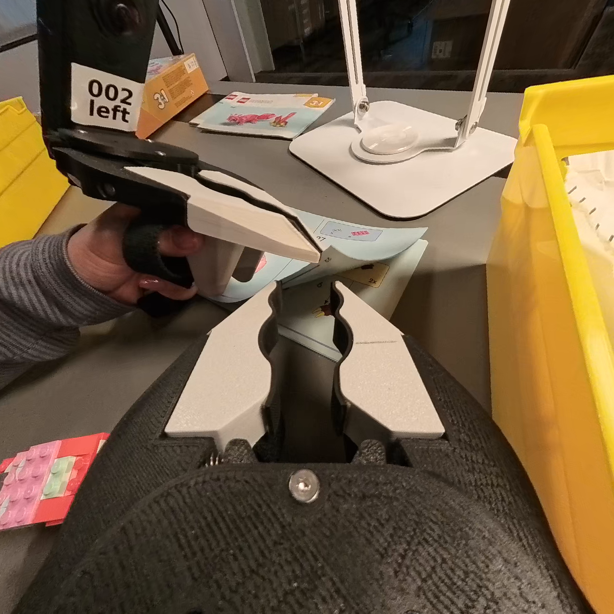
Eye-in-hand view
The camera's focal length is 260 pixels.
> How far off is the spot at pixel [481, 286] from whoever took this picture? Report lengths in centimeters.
18 centimeters
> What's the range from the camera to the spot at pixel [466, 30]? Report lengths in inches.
76 inches
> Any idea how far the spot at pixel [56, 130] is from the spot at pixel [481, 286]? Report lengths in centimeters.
28 centimeters
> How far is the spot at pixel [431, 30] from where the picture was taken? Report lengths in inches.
82 inches
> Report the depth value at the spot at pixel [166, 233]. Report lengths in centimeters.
13 centimeters
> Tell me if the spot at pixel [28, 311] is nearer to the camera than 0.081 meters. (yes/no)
No
